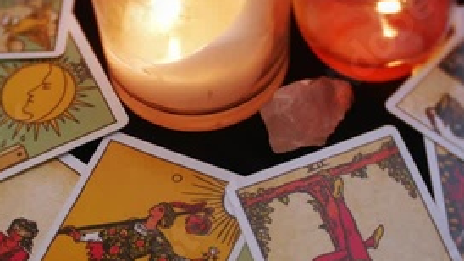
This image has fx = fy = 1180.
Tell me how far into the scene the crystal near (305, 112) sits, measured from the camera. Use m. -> 0.481 m
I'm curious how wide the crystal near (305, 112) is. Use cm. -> 3.8 cm
